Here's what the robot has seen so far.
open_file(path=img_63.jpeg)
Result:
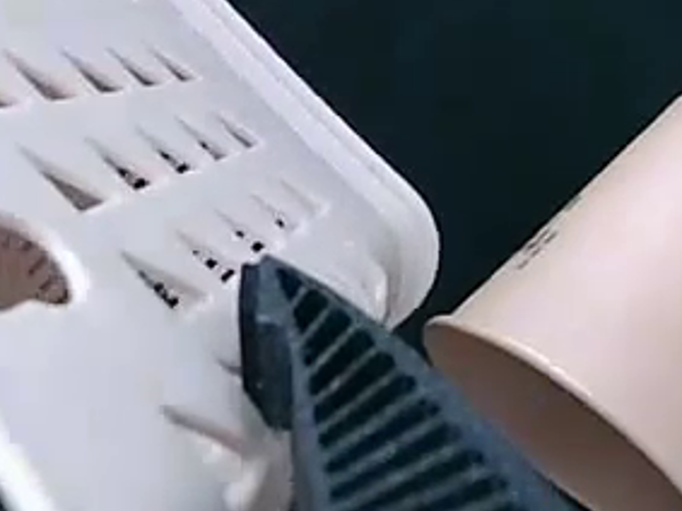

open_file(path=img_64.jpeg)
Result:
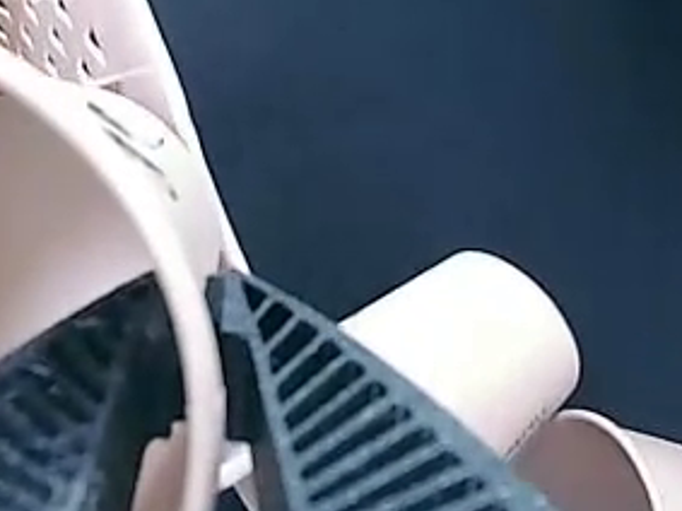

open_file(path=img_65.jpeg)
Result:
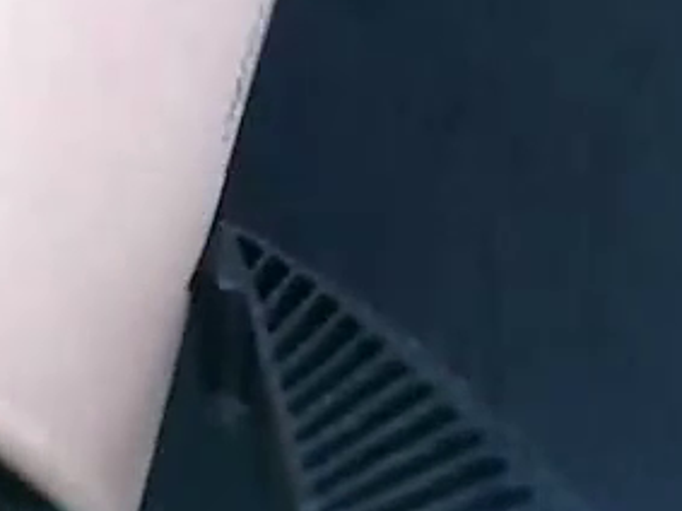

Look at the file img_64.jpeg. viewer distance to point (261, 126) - 35.1 cm
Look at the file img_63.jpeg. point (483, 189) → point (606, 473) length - 7.6 cm
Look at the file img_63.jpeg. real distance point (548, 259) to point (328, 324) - 14.4 cm
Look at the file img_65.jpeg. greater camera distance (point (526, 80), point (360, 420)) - point (526, 80)
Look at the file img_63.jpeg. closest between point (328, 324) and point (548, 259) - point (328, 324)
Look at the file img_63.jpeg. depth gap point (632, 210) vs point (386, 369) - 13.9 cm
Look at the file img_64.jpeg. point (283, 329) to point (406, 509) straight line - 2.8 cm
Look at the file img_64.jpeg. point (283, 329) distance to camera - 11.7 cm
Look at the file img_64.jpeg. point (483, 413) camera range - 30.0 cm
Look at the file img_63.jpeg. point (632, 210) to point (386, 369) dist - 15.4 cm
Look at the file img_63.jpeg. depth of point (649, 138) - 27.3 cm
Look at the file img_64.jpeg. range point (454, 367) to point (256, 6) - 14.0 cm
